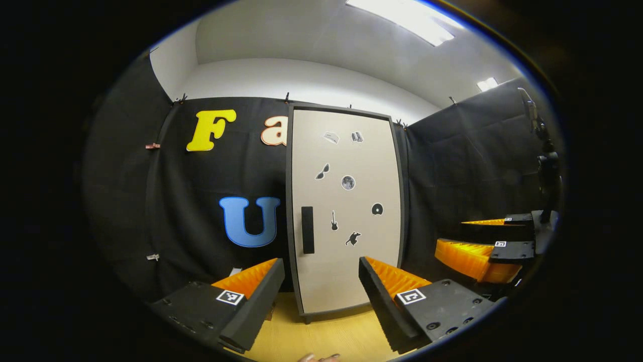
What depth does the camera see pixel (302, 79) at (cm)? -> Somewhere near 110.3 cm.
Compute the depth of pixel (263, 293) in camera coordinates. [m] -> Depth: 0.086 m.
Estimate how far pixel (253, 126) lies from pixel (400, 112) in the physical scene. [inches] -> About 58.8 in.
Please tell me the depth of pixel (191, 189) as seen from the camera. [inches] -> The depth is 26.7 in.
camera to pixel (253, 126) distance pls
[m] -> Close to 0.849 m.
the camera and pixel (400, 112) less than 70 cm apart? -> no
